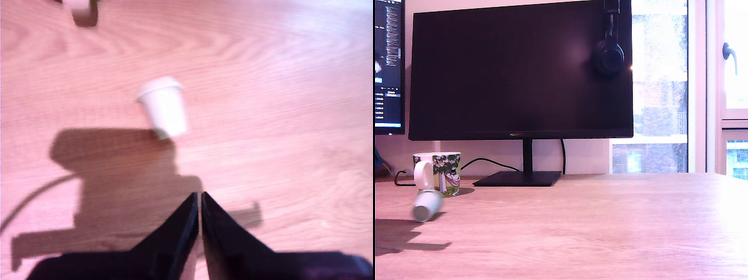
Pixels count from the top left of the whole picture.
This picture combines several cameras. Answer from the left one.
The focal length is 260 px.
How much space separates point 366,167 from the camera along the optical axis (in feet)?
0.925

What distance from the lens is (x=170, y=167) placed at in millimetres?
217

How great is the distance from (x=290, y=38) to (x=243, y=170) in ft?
0.567

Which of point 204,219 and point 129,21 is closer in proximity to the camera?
point 204,219

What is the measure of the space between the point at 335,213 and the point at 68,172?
9.43 inches

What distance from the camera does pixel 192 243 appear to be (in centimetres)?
11.1

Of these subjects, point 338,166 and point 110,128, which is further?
point 338,166

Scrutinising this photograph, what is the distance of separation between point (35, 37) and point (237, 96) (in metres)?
0.181

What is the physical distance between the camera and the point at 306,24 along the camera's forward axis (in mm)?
321

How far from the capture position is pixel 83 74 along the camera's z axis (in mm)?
217

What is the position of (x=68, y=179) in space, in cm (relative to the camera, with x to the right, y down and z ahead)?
(-8.4, 2.8, 19.1)

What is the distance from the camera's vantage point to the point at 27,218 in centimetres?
17.6

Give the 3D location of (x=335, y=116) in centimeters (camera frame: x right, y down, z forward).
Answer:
(16.3, -2.6, 29.0)

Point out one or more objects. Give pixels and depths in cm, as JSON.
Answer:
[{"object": "wood counter", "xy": [280, 105], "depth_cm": 27.1}]

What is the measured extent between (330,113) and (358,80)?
75mm

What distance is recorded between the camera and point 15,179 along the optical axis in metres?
0.181

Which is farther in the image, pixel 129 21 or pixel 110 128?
pixel 129 21

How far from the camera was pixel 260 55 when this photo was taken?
28.3 centimetres
